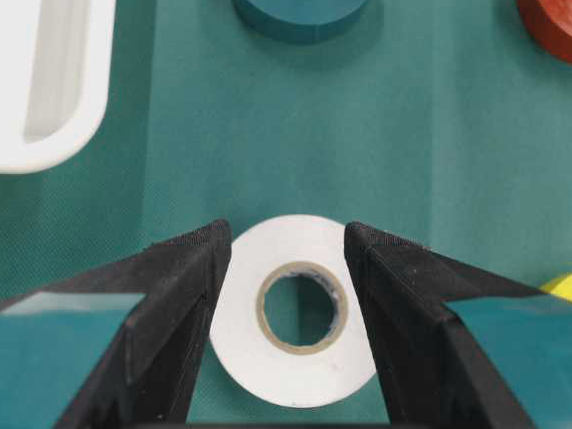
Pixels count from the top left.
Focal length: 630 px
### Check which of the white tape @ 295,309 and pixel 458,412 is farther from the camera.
The white tape @ 295,309.

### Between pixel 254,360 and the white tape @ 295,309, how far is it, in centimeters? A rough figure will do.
About 3 centimeters.

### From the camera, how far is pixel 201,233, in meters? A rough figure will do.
About 0.15 meters.

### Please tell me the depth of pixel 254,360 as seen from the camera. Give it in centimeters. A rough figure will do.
About 25 centimeters.

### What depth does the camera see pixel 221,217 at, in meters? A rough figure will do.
About 0.28 meters.

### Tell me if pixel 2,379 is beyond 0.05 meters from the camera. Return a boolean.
True

